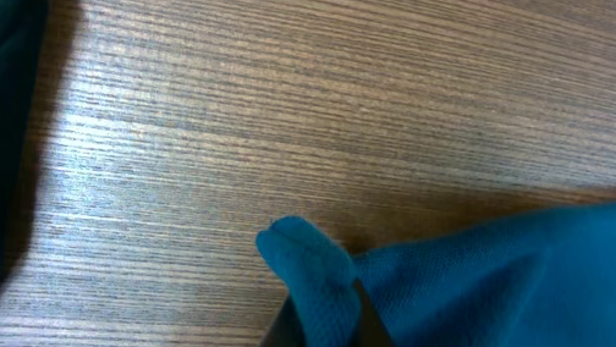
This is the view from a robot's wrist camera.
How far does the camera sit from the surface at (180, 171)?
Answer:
145 millimeters
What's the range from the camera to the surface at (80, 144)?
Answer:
141 millimeters
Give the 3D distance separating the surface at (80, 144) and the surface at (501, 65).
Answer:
166 millimeters
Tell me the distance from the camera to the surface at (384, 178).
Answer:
154 millimeters
